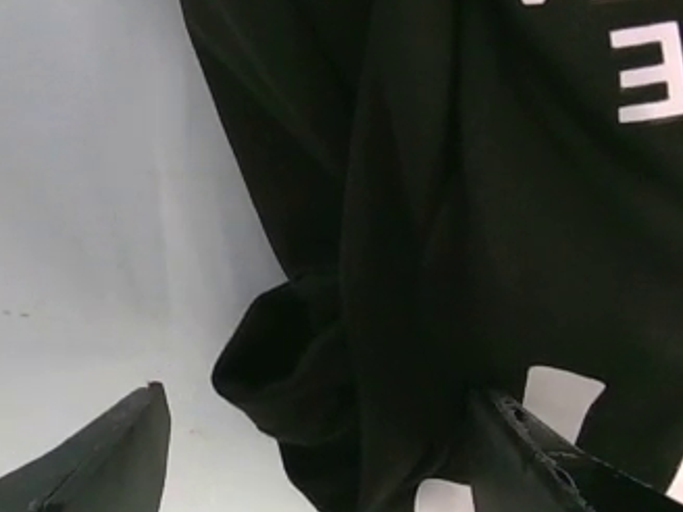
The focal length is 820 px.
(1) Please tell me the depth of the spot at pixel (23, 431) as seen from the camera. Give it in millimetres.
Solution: It's roughly 158 millimetres from the lens.
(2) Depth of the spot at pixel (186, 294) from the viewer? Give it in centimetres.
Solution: 15.7 centimetres or so.
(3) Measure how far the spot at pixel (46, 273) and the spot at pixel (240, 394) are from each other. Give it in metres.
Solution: It's about 0.045 metres.
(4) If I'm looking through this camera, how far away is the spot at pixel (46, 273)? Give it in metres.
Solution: 0.153 metres, roughly.
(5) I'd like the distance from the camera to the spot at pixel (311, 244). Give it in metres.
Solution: Roughly 0.144 metres.
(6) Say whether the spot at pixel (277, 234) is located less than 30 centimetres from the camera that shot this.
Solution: Yes
